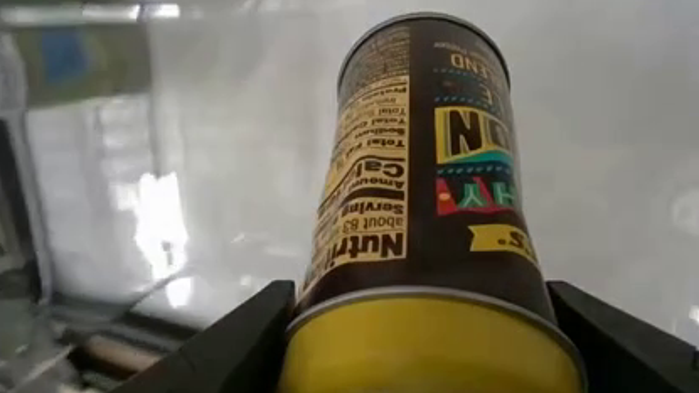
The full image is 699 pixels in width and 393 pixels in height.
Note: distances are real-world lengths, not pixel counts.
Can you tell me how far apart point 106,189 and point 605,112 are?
0.318m

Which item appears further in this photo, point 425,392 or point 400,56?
point 400,56

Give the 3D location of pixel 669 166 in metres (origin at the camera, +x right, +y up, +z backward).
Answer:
(0.120, 0.011, -0.199)

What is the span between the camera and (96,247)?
16.04 inches

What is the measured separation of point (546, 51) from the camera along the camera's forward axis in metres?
0.210

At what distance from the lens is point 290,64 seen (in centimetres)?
27.3

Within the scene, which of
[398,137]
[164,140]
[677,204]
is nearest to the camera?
[398,137]

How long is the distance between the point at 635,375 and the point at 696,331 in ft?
0.573

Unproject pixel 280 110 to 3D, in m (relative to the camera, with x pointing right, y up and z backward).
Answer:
(-0.035, 0.044, -0.285)

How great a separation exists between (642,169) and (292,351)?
177mm

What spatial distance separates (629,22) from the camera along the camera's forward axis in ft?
0.633

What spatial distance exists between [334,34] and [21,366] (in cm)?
38.0

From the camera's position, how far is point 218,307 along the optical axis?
1.176ft

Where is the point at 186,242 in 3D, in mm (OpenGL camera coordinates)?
(-105, -29, -355)

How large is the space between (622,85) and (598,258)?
71 mm

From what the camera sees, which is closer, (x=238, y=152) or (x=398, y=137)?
(x=398, y=137)

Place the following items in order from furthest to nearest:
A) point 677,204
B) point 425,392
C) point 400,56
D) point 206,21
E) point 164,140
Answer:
point 164,140, point 206,21, point 677,204, point 400,56, point 425,392

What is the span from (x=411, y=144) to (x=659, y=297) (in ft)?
0.549

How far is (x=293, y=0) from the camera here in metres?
0.262

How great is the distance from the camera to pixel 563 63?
8.19 inches

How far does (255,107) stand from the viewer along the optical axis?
0.960 feet

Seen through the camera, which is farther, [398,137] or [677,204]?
[677,204]

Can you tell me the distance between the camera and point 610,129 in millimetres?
206
